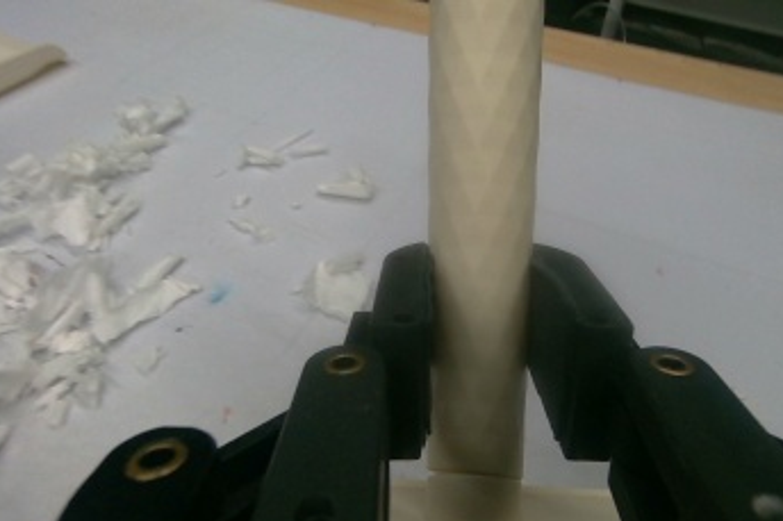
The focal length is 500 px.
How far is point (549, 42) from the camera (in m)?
0.410
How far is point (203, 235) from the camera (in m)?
0.251
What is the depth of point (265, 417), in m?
0.190
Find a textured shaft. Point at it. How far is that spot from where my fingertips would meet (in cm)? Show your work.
Where the fingertips would meet: pixel (477, 301), depth ~ 11.2 cm
Textured shaft: pixel (481, 312), depth ~ 9.0 cm
Forward = object depth - fingertip depth = 9.0 - 11.2 = -2.2 cm
Right of the fingertips ~ -0.1 cm
Down from the fingertips ~ 0.1 cm
Straight-line distance = sqrt(forward**2 + right**2 + down**2) = sqrt((-2.2)**2 + (-0.1)**2 + 0.1**2) = 2.2 cm
